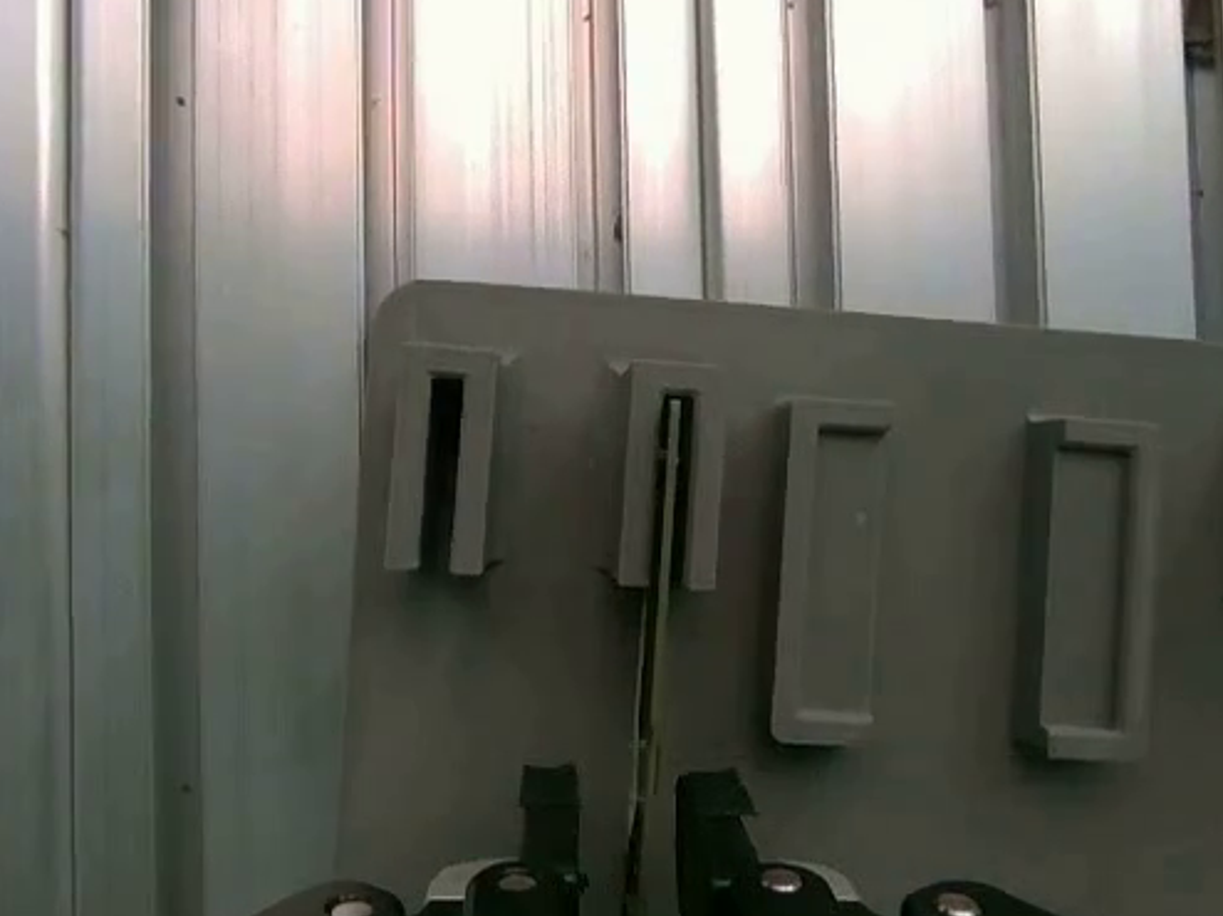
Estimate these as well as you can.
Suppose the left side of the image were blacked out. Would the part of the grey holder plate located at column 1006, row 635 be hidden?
No
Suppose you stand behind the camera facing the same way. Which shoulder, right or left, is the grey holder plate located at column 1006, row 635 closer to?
Right
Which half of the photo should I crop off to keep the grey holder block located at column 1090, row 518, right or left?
Left
